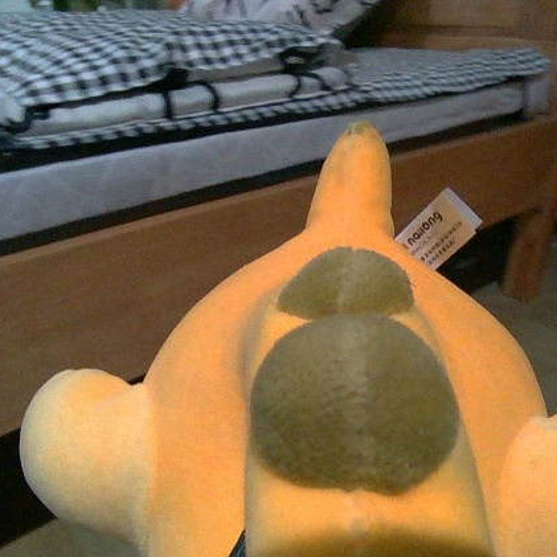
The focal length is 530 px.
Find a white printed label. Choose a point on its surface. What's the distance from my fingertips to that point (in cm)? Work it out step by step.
Where the fingertips would meet: pixel (331, 441), depth: about 10.0 cm
White printed label: pixel (442, 238), depth: about 19.9 cm
Forward = object depth - fingertip depth = 19.9 - 10.0 = 9.9 cm
Right of the fingertips: about 4.9 cm
Down from the fingertips: about -5.4 cm
Straight-line distance = sqrt(forward^2 + right^2 + down^2) = sqrt(9.9^2 + 4.9^2 + (-5.4)^2) = 12.3 cm
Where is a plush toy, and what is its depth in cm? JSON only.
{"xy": [336, 409], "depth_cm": 6.1}
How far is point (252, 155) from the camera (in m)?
0.619
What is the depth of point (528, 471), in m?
0.114
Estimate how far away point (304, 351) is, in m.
0.065
